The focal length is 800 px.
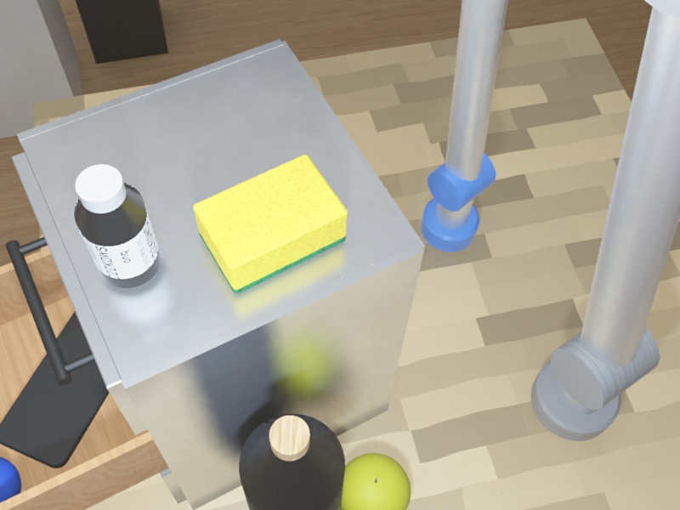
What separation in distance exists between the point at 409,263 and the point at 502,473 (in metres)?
0.38

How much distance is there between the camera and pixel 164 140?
0.67 metres

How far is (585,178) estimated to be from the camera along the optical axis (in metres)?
1.11

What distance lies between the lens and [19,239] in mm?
1959

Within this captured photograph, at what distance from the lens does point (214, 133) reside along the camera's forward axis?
2.213 ft

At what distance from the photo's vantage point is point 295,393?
2.405 feet

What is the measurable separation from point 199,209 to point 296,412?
274 mm

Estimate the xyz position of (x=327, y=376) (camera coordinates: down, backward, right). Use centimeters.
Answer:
(11.2, -73.9, -1.1)

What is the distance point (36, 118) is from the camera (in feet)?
3.73

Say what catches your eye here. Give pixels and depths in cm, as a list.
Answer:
- bottle [116, 228]: 53.6 cm
- phone [53, 408]: 78.2 cm

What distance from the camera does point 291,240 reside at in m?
0.58

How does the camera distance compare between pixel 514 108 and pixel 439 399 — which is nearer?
pixel 439 399

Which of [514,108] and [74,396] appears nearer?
[74,396]

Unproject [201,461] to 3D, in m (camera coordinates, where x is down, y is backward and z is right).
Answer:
(0.195, -0.757, -0.130)

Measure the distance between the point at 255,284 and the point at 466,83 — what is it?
346 mm

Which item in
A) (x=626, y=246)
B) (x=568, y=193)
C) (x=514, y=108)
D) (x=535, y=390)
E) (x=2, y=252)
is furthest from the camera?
(x=2, y=252)

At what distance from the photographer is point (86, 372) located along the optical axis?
0.80 metres

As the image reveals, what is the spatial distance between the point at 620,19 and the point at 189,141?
2.08 metres
